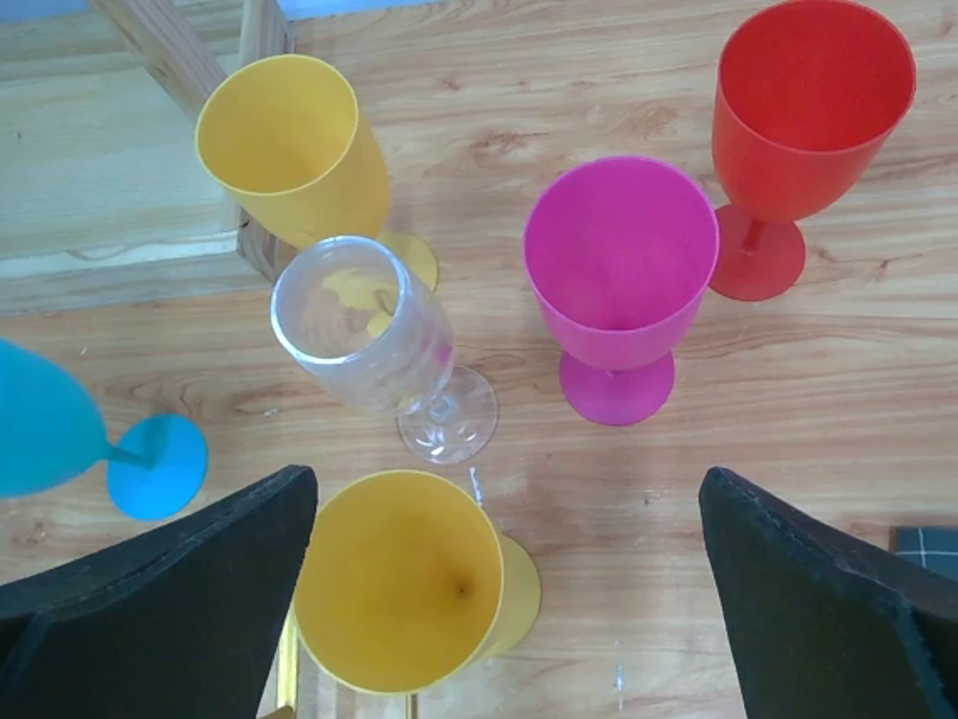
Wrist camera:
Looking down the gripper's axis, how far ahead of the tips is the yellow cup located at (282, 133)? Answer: 263 millimeters
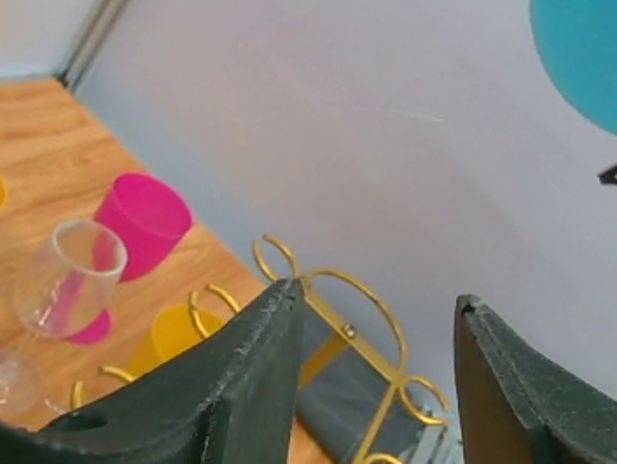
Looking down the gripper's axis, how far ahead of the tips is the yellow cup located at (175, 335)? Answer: 190 millimeters
